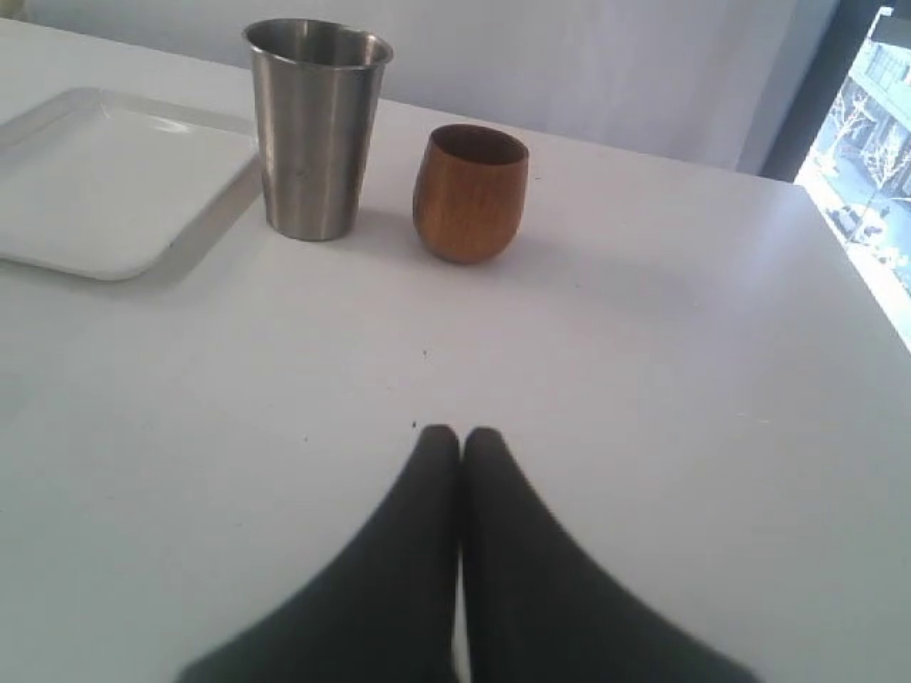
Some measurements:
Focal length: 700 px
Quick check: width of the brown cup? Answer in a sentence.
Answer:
The brown cup has a width of 2.9 inches.
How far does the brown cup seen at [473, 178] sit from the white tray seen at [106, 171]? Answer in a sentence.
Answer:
The segment joining the white tray seen at [106, 171] and the brown cup seen at [473, 178] has a length of 11.0 inches.
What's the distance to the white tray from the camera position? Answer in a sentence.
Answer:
The photo places the white tray at a depth of 20.5 inches.
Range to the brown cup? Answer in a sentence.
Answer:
From the viewpoint of this photo, the brown cup is 17.5 inches away.
